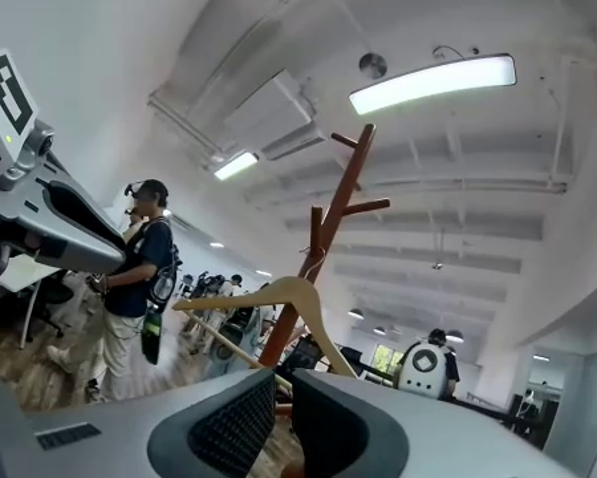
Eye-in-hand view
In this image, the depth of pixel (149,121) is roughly 250 centimetres.
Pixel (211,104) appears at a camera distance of 231 centimetres.
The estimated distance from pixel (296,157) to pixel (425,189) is 188 centimetres.
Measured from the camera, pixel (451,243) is 321 centimetres away.
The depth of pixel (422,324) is 471 centimetres.
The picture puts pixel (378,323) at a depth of 499 centimetres.
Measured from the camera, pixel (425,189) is 242 centimetres away.
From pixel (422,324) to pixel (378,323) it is 125 centimetres.
